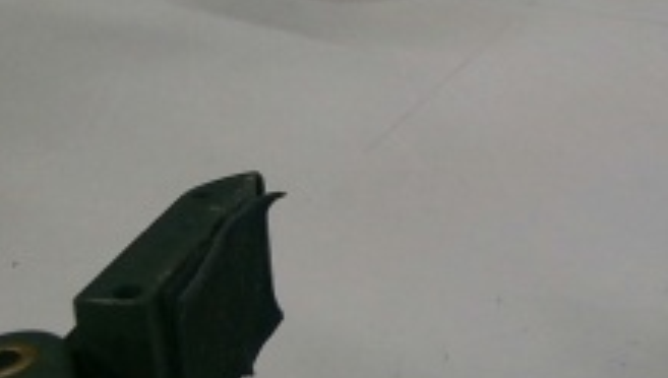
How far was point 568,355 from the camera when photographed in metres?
0.158

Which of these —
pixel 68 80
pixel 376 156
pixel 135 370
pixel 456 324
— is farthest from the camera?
pixel 68 80

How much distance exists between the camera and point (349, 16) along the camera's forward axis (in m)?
0.333

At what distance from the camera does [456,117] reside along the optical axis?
0.248 metres

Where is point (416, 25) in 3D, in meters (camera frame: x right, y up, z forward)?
(0.040, 0.077, 0.312)

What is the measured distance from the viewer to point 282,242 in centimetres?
21.2

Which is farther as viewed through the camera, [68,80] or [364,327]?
[68,80]

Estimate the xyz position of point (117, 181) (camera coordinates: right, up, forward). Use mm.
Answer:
(-78, 3, 258)

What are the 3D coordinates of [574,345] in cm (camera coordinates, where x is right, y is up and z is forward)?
(6.1, -4.0, 16.0)

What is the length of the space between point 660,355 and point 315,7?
10.01 inches

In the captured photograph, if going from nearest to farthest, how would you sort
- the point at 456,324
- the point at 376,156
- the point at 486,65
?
the point at 456,324, the point at 376,156, the point at 486,65

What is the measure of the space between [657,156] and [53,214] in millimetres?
209

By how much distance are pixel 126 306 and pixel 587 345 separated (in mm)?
125

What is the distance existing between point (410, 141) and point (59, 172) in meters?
0.134

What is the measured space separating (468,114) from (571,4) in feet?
0.337

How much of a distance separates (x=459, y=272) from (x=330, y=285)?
0.037 metres

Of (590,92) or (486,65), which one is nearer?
(590,92)

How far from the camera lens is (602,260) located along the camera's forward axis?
7.02 inches

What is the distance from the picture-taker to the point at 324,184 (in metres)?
0.231

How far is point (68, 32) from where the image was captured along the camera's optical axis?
37.8 centimetres

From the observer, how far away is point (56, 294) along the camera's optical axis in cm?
21.5

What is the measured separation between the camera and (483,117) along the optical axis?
0.801 ft

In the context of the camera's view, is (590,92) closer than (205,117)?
Yes
